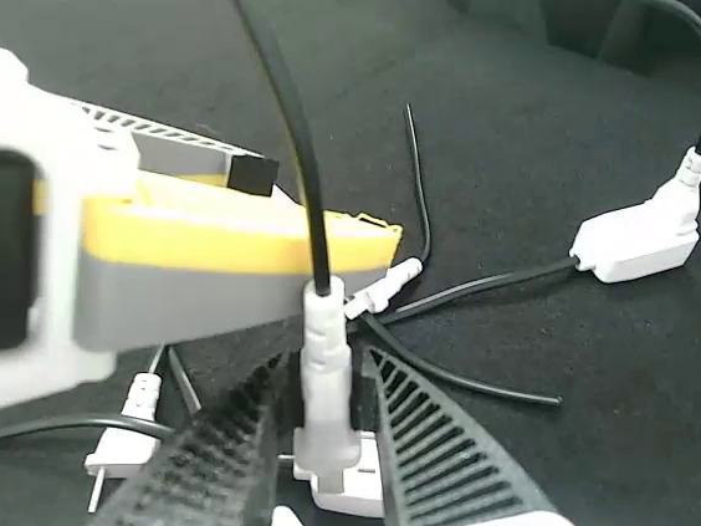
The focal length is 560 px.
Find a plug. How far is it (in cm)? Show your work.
Location: (630, 243)
Edges: (639, 205), (680, 264)
Span in the image = √((680 − 639)² + (264 − 205)²) = 72 px
Actual span ≈ 3.4 cm
Depth = focal length × actual span / span in the image = 560 × 3.4 / 72 = 26.4 cm
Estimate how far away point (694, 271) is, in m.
0.270
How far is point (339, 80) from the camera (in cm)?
38.1
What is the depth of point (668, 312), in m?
0.254
